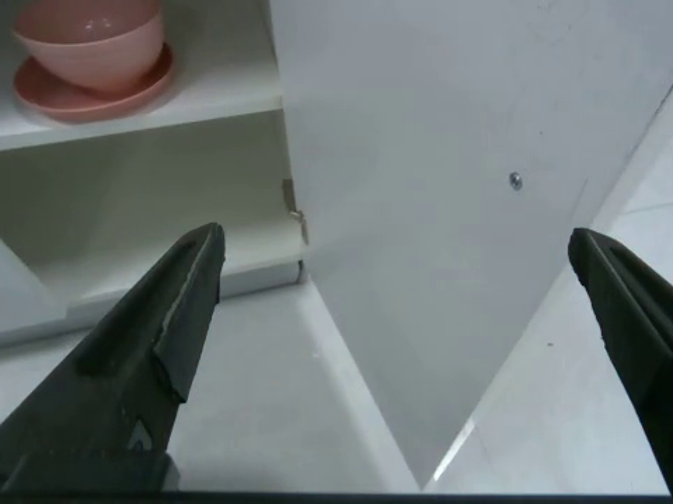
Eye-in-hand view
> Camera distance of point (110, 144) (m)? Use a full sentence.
The z-distance from the camera to point (110, 144) is 0.830 metres.
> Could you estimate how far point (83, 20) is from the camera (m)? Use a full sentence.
Point (83, 20) has a depth from the camera of 0.536 metres.
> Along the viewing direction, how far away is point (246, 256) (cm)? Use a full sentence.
Point (246, 256) sits 70.9 centimetres from the camera.
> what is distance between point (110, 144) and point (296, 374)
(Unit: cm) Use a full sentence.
The 3D distance between point (110, 144) and point (296, 374) comes to 52.0 centimetres.
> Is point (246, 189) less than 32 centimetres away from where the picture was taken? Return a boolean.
False
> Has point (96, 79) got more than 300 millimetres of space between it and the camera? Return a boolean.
True
